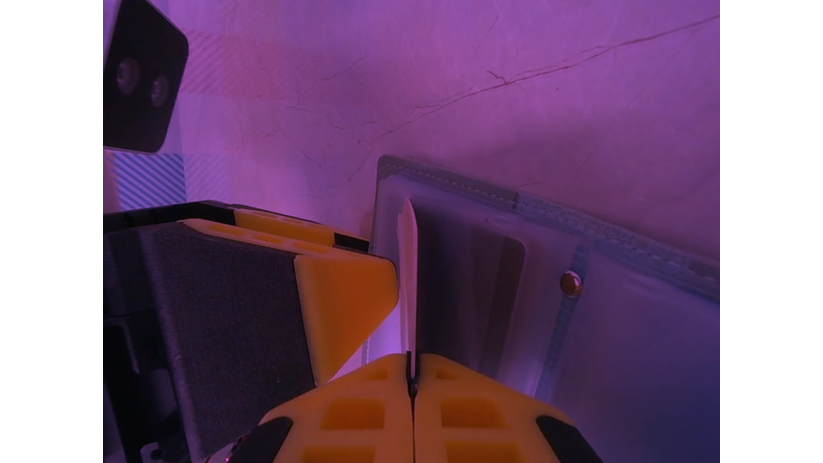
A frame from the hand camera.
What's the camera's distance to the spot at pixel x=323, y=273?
From the viewpoint of this photo, the spot at pixel x=323, y=273 is 9.9cm away.

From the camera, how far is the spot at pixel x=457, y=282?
Along the camera's viewing axis, the spot at pixel x=457, y=282 is 11.8cm out.

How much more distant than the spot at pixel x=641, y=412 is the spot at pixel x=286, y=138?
Behind the spot at pixel x=641, y=412, at a greater camera distance, sits the spot at pixel x=286, y=138, by 14.1cm.

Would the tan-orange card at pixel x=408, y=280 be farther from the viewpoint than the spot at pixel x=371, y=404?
Yes

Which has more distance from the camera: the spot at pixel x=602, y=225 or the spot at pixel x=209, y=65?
Between the spot at pixel x=209, y=65 and the spot at pixel x=602, y=225, the object deeper in the scene is the spot at pixel x=209, y=65.

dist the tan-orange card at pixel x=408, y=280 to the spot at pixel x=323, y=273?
The real-world distance between the tan-orange card at pixel x=408, y=280 and the spot at pixel x=323, y=273 is approximately 3.0cm.

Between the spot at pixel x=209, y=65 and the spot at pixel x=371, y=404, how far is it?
The real-world distance between the spot at pixel x=371, y=404 and the spot at pixel x=209, y=65 is approximately 37.7cm.

